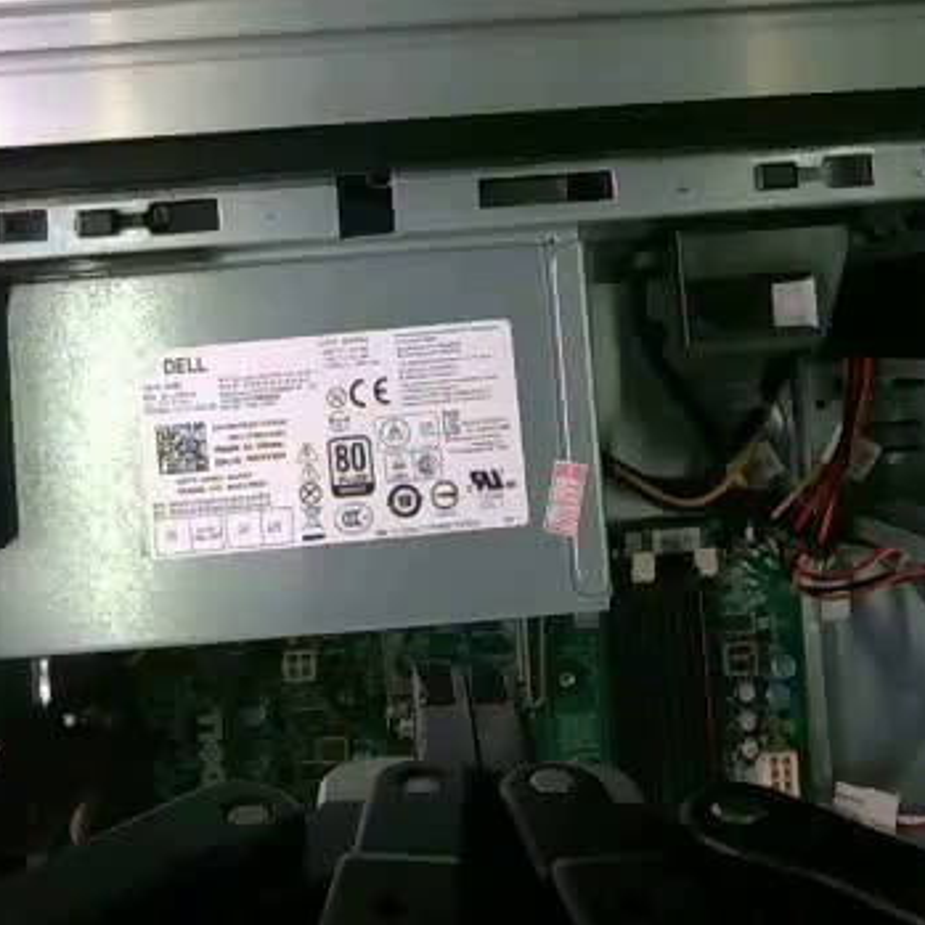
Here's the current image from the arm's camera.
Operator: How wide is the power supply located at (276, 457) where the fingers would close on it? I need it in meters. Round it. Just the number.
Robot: 0.08
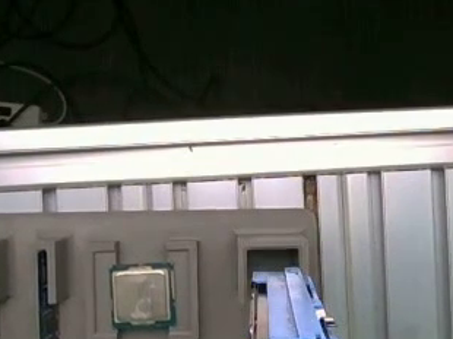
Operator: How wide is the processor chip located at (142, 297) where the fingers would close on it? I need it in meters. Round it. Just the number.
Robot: 0.04
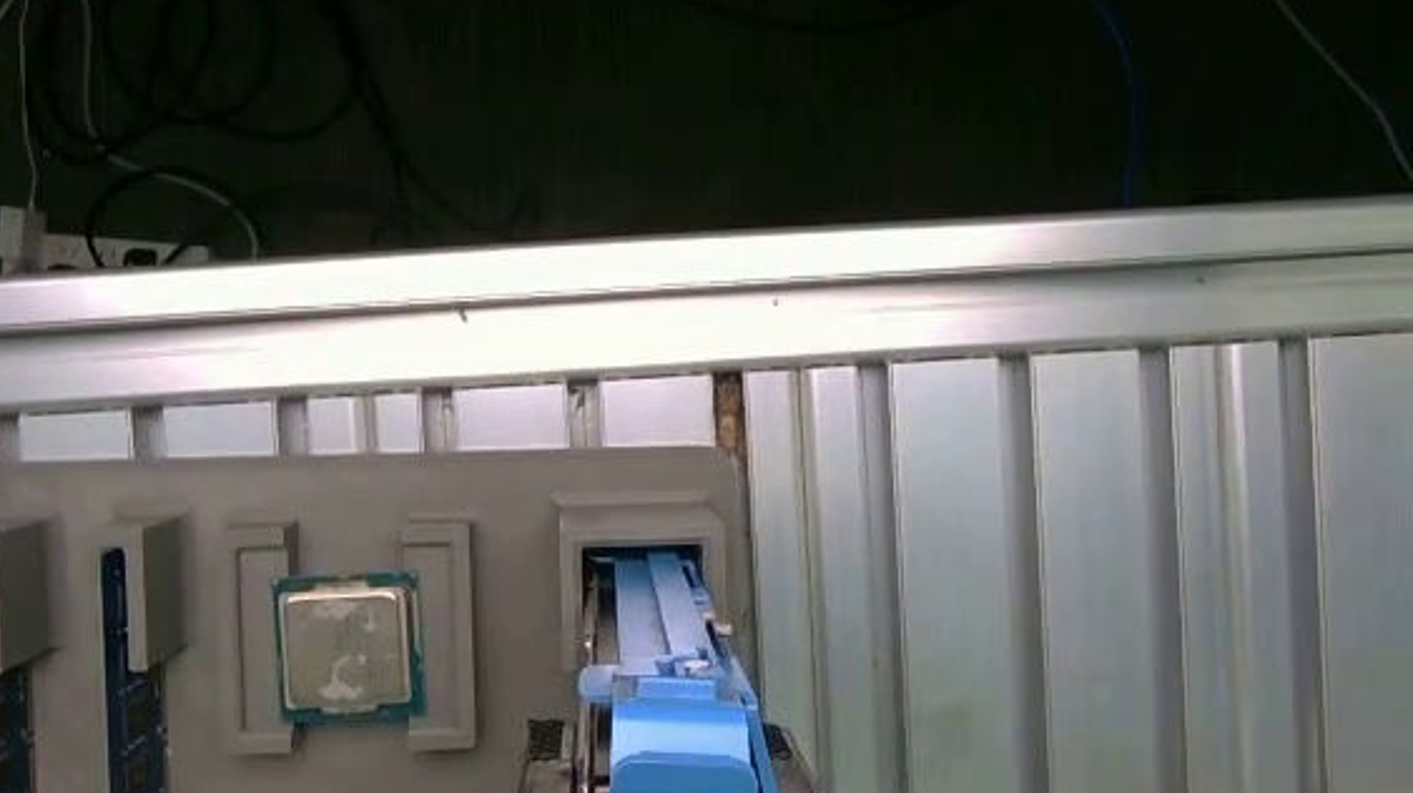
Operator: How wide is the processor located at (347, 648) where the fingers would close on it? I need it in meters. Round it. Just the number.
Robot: 0.04
